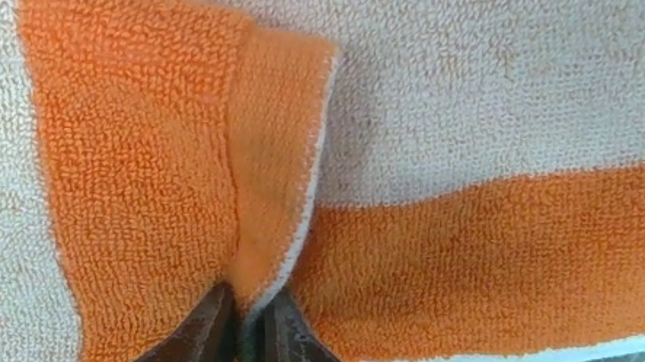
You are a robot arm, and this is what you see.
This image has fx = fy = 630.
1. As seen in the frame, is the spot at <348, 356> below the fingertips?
Yes
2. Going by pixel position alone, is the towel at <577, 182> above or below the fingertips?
Above
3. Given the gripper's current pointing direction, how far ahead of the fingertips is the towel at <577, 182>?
About 1.3 cm
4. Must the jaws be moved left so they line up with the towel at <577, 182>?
No
